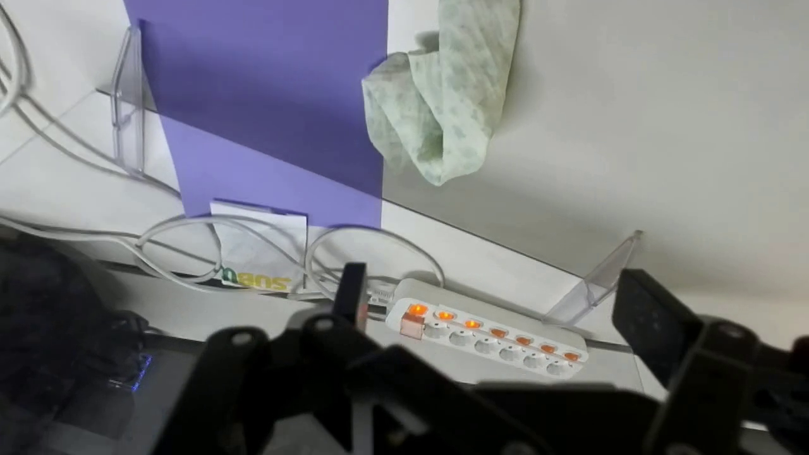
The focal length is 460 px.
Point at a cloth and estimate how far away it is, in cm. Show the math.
Position in the image: (433, 92)
Endpoints: (372, 72), (504, 97)
Size in the image = sqrt((504 - 372)^2 + (97 - 72)^2) = 134 px
True size ≈ 13.1 cm
Depth = focal length * true size / size in the image = 460 * 13.1 / 134 = 45.0 cm
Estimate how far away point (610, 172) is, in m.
0.537
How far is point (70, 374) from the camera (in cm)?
69.7
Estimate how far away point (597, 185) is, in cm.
55.0
